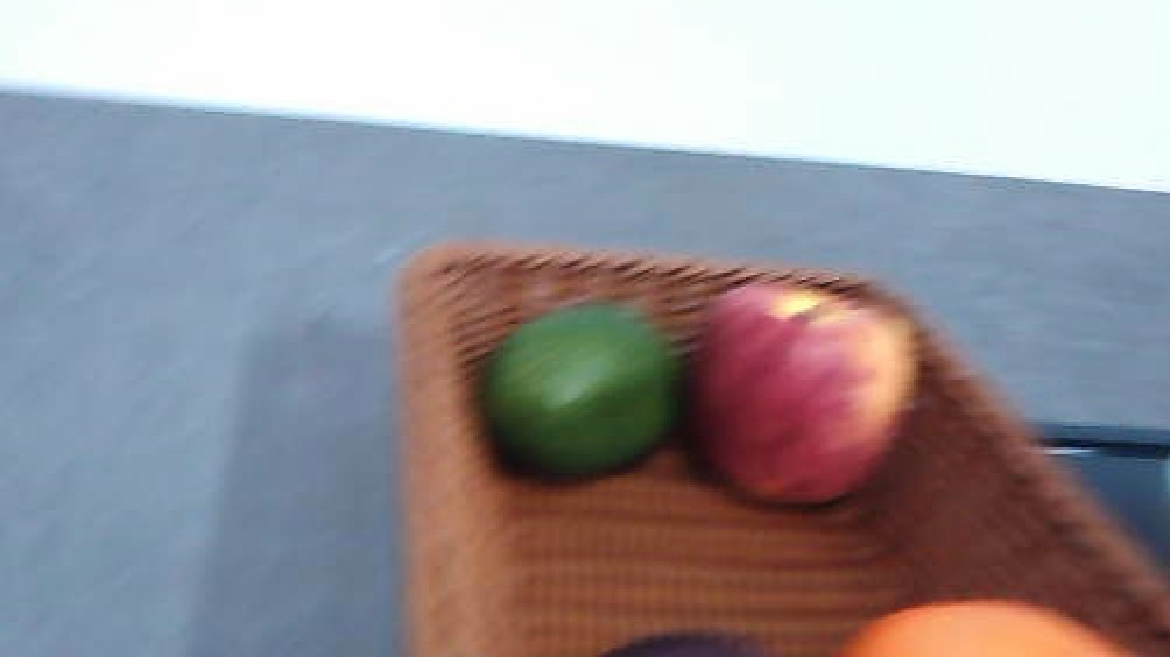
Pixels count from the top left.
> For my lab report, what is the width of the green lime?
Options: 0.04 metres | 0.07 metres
0.07 metres
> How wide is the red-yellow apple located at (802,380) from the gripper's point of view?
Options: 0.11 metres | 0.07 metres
0.07 metres
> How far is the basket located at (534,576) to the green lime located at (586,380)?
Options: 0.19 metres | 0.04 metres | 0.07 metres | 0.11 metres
0.07 metres
